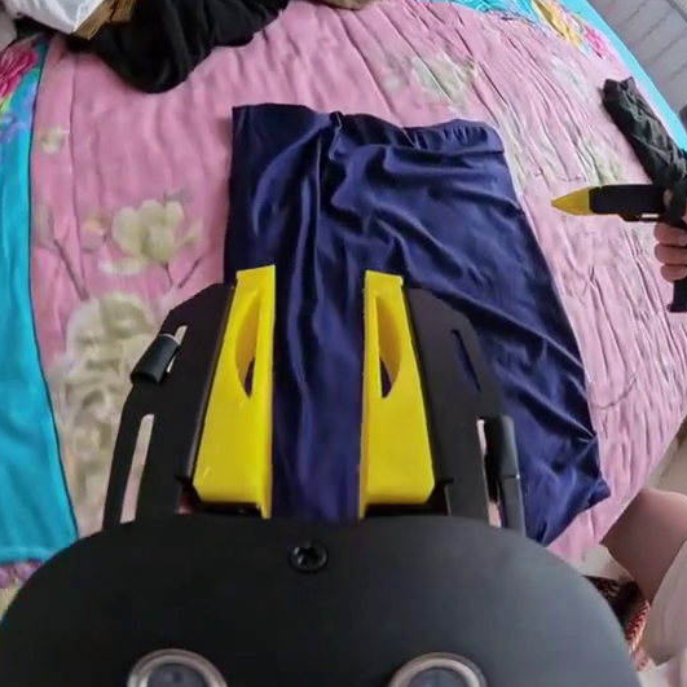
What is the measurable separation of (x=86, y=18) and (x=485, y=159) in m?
0.47

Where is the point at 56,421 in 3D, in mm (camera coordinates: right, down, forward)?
(-204, 66, 213)

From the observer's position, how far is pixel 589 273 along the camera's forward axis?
1.401ft

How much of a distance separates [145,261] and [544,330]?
1.248ft

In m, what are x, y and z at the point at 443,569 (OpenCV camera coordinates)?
(0.016, 0.036, 0.052)

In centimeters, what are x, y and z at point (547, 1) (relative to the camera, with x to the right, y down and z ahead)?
(66.0, -99.0, 67.2)

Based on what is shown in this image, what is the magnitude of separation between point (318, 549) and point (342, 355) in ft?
0.74

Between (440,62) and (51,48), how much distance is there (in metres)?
0.52

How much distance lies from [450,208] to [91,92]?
38.4 cm

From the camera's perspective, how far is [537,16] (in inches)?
23.81

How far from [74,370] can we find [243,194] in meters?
0.19

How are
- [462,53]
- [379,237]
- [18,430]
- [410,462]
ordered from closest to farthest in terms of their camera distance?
[410,462] → [18,430] → [379,237] → [462,53]

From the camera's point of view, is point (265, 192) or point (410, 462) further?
point (265, 192)

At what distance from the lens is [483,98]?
41.9 centimetres

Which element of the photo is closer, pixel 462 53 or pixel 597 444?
pixel 597 444

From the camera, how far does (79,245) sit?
231 millimetres

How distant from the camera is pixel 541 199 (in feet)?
1.39

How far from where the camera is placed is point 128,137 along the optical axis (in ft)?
0.82

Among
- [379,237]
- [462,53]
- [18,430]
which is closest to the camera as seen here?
[18,430]

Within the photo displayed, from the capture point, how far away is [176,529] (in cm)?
5.4

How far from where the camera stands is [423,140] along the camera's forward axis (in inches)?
13.03

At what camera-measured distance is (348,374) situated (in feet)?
0.91

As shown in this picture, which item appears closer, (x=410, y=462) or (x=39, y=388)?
(x=410, y=462)
